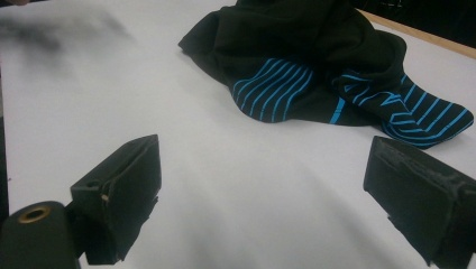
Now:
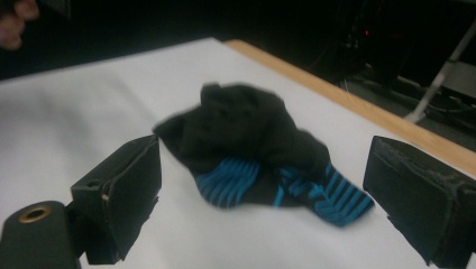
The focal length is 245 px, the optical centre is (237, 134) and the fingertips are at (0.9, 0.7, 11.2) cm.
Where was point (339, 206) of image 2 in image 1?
[422, 122]
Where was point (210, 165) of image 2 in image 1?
[252, 66]
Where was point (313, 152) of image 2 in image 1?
[392, 49]
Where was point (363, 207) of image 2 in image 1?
[456, 124]
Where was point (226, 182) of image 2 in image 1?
[273, 86]
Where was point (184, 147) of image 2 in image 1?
[220, 38]
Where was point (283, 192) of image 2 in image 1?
[344, 103]
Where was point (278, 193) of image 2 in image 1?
[338, 105]
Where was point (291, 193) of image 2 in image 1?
[355, 105]
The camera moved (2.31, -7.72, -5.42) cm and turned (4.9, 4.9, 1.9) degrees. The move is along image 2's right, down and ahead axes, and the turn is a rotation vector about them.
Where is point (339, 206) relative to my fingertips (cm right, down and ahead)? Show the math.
Same point in image 1: (422, 122)
Lens distortion: small
Without the rotation = (422, 122) rotated by (-4.9, -4.9, -1.9) degrees = (391, 138)
Disparity in y = 138 - 206 = -68 px
Pixels from centre = 138 - 134 = 4 px
Depth = (focal length · move down - pixels from centre · move ahead) / disparity = (245 · (-7.72) - 4 · (-5.42)) / (-68) = (-1891.4 - (-21.68)) / (-68) = -1869.72 / (-68) = 27.5 cm
Right of the camera = (x - centre x) · depth / focal length = (339 - 237) · 27.5 / 245 = 11.4 cm
Down from the camera = (y - centre y) · depth / focal length = (206 - 134) · 27.5 / 245 = 8.1 cm
From the fingertips = (right, down, depth) - fingertips = (11.4, 8.1, 27.5) - (0.9, 0.7, 11.2) = (10.5, 7.4, 16.3) cm
Between the fingers? no
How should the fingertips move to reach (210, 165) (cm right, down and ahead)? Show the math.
Same point in image 1: (252, 66)
Lens distortion: small
Without the rotation = (252, 66) rotated by (-4.9, -4.9, -1.9) degrees = (229, 88)
Disparity in y = 88 - 165 = -77 px
Pixels from centre = 88 - 134 = -46 px
Depth = (focal length · move down - pixels from centre · move ahead) / disparity = (245 · (-7.72) - (-46) · (-5.42)) / (-77) = (-1891.4 - 249.32) / (-77) = -2140.72 / (-77) = 27.8 cm
Right of the camera = (x - centre x) · depth / focal length = (210 - 237) · 27.8 / 245 = -3.1 cm
Down from the camera = (y - centre y) · depth / focal length = (165 - 134) · 27.8 / 245 = 3.5 cm
From the fingertips = (right, down, depth) - fingertips = (-3.1, 3.5, 27.8) - (0.9, 0.7, 11.2) = (-4.0, 2.8, 16.6) cm
Between the fingers? no
